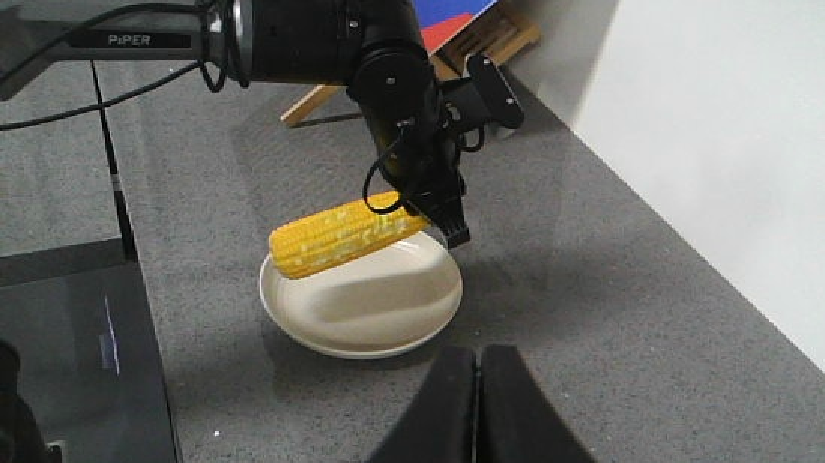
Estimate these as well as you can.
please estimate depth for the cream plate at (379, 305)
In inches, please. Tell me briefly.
The z-distance from the camera to the cream plate at (379, 305) is 28 in.
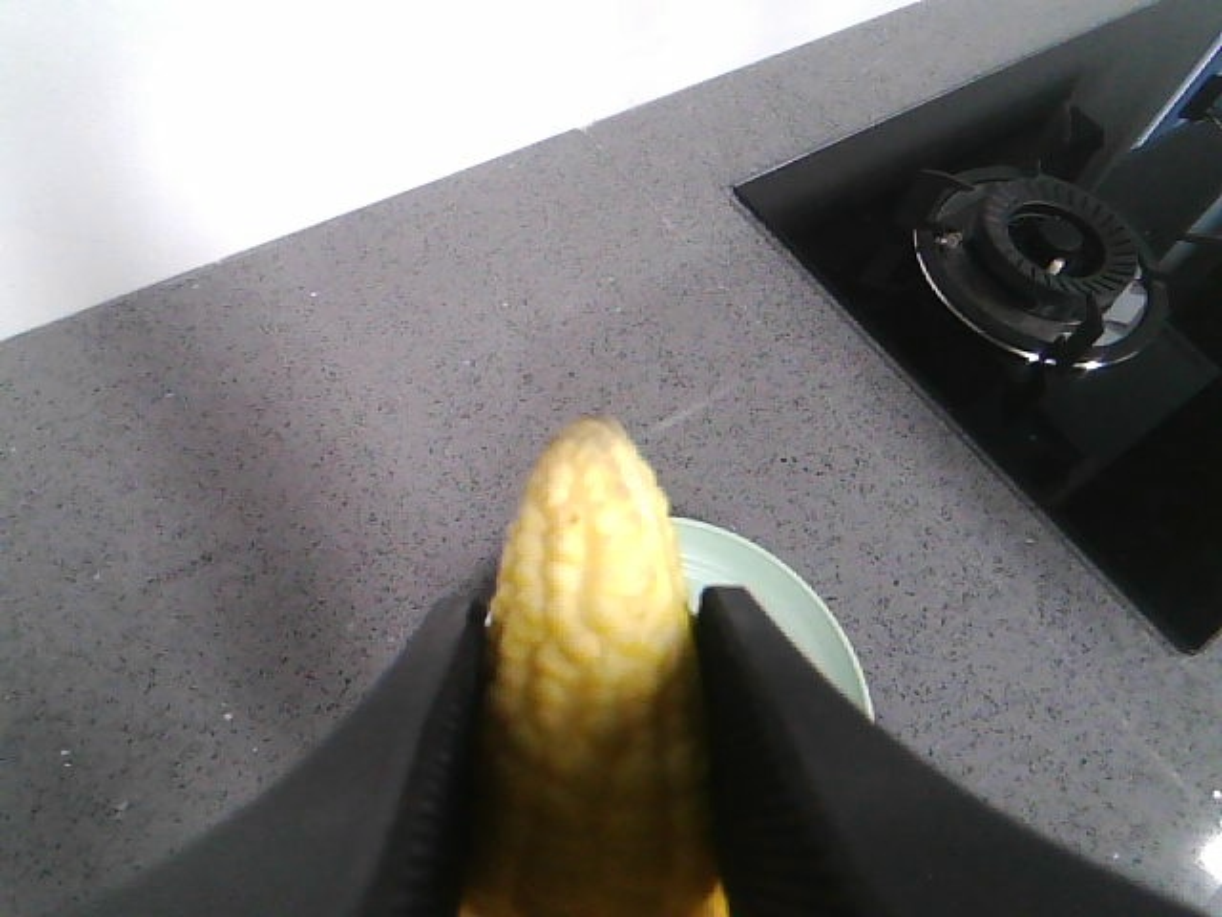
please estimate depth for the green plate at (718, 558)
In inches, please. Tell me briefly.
The z-distance from the camera to the green plate at (718, 558) is 20 in.
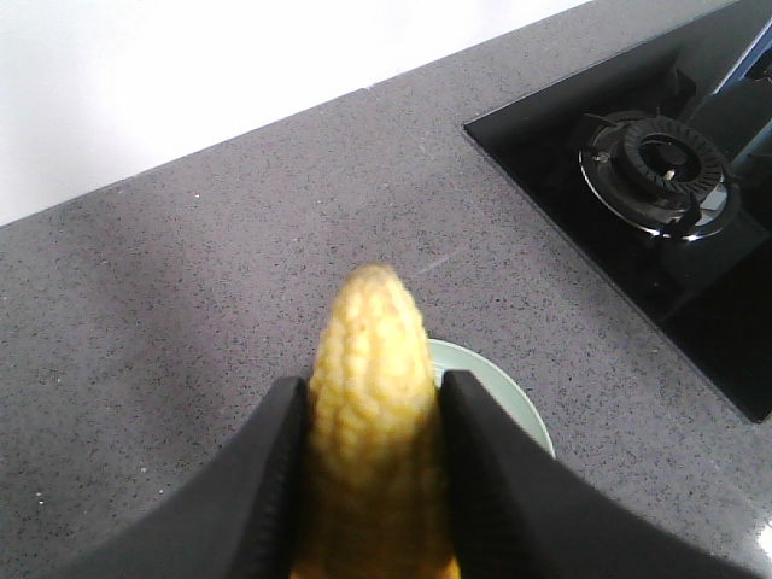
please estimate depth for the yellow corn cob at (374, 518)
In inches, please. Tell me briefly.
The z-distance from the camera to the yellow corn cob at (374, 518) is 4 in.
